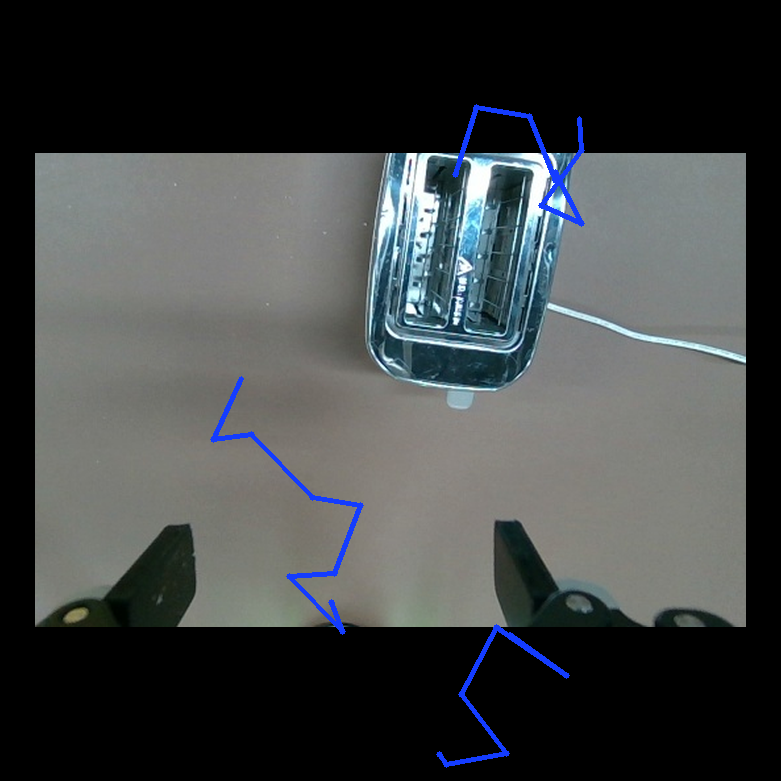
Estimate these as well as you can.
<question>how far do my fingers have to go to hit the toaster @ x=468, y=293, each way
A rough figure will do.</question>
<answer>Approximately 91 mm to the right, 73 mm up and 279 mm forward.</answer>
